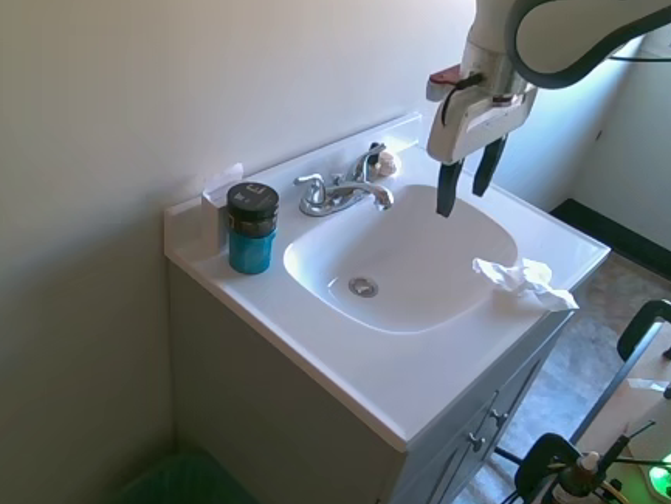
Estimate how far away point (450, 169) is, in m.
0.79
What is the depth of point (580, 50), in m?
0.57
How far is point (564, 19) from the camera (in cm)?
56.0
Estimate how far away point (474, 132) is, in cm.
74.7
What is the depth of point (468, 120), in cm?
72.1
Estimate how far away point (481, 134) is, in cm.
76.1
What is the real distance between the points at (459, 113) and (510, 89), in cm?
7.2
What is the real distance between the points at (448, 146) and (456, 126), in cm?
2.5
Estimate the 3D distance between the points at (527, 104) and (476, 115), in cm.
12.5
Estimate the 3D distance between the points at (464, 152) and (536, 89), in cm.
15.1
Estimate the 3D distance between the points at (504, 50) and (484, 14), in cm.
4.5
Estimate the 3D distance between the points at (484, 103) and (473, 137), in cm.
4.2
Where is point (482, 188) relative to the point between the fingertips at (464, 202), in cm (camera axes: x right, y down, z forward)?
3.1, -2.3, 1.6
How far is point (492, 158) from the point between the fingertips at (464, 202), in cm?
6.9
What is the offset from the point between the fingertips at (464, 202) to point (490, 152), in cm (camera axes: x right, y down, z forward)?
3.2, -6.6, -1.8
